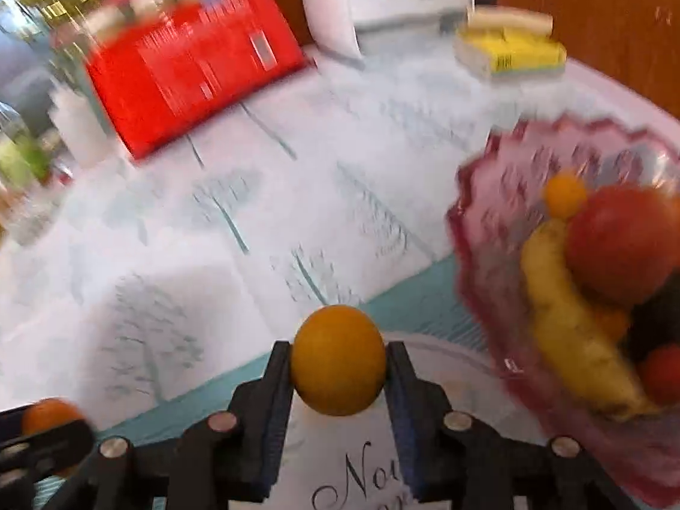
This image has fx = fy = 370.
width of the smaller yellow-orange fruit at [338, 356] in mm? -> 28
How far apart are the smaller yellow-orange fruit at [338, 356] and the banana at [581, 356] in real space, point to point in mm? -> 110
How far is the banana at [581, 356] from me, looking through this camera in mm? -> 129
